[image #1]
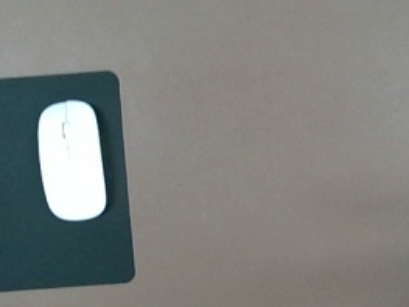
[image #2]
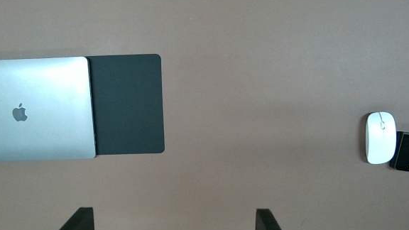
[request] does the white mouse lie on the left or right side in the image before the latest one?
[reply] left
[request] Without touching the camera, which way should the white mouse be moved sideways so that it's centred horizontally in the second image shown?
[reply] left
